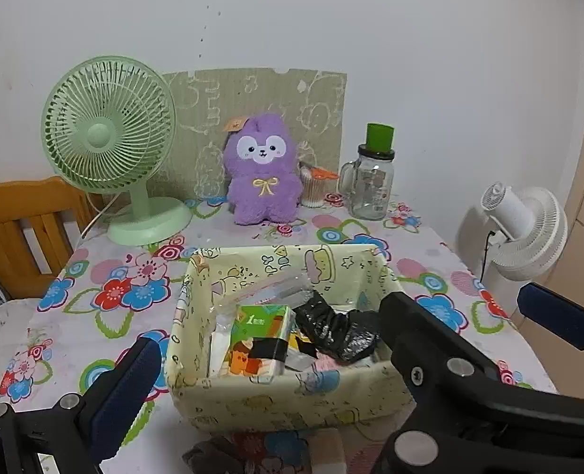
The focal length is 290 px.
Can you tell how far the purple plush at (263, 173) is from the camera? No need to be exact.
about 0.51 m
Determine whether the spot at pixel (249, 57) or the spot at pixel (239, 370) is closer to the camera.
the spot at pixel (239, 370)
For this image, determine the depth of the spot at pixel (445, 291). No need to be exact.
about 0.39 m
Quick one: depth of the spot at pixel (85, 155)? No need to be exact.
about 0.32 m
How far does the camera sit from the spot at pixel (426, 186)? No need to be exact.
about 0.72 m
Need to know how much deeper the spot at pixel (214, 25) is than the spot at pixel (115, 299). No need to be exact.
about 0.10 m
